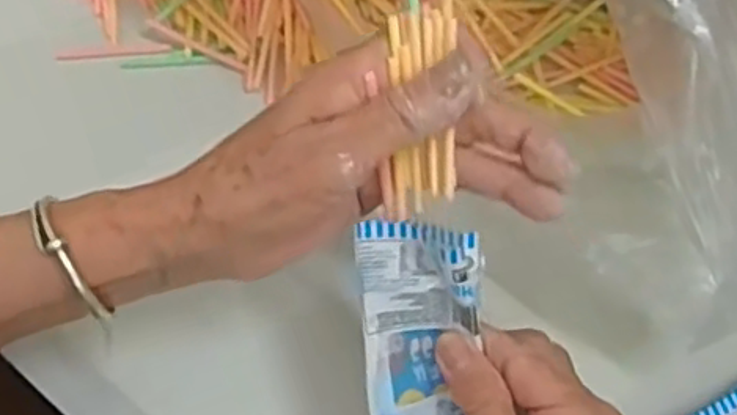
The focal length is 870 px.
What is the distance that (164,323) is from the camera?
42.6 centimetres

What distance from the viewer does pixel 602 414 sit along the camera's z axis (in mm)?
316

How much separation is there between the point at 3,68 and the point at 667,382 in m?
0.386

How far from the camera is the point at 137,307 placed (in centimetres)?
42.6

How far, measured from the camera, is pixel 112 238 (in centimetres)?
31.9

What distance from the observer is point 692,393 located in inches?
15.38

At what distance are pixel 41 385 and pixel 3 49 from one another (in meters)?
0.202

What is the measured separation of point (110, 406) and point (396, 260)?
0.166 m

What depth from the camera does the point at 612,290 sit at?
0.394 meters

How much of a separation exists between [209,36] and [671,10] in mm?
288

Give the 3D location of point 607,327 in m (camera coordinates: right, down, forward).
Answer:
(0.114, 0.058, 0.412)

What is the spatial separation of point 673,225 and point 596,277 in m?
0.041

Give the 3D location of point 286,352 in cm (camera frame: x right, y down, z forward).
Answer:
(-4.0, 7.3, 42.6)

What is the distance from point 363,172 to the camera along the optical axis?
0.989ft

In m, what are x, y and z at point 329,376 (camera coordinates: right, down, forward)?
(-0.019, 0.083, 0.420)

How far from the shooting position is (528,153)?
0.317m

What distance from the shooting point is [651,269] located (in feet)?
1.273
